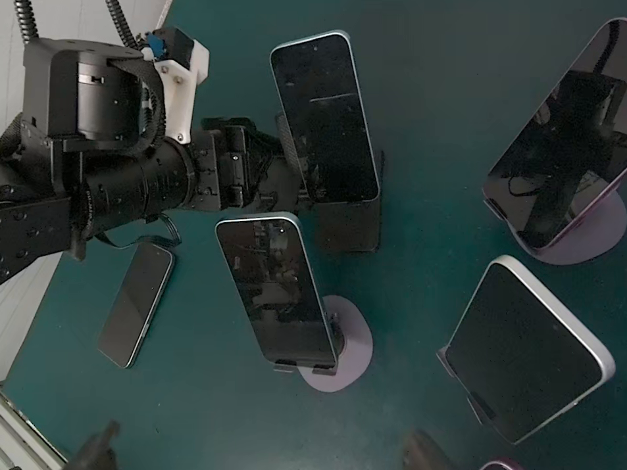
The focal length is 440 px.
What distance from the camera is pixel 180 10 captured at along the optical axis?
2.377ft

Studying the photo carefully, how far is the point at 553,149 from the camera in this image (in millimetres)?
340

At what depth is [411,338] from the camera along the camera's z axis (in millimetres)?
428

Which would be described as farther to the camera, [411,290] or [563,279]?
[411,290]

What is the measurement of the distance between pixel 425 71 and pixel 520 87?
3.81 inches

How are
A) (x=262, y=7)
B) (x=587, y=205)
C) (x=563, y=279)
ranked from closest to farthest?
(x=587, y=205)
(x=563, y=279)
(x=262, y=7)

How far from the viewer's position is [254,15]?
64.2 cm

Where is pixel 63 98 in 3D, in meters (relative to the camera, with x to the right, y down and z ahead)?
(-0.148, -0.076, 0.241)

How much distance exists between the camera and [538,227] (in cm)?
35.9

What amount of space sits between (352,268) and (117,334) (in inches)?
12.61

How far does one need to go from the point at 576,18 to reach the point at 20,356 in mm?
806

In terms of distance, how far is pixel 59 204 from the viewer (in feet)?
0.820

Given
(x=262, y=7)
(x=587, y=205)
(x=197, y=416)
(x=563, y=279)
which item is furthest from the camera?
(x=262, y=7)

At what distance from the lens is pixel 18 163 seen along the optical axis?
25.9 centimetres

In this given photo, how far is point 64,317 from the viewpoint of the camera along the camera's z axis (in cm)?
61.6

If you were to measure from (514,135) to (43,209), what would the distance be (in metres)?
0.409

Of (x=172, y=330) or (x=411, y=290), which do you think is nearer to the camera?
(x=411, y=290)

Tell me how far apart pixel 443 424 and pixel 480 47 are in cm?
35.5

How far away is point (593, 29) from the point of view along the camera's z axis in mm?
445

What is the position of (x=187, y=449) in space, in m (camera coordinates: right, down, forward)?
(-0.139, 0.218, 0.481)

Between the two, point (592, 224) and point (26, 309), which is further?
point (26, 309)

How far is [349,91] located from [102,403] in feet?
1.528

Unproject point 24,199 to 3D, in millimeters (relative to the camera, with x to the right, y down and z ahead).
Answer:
(-169, -20, 239)
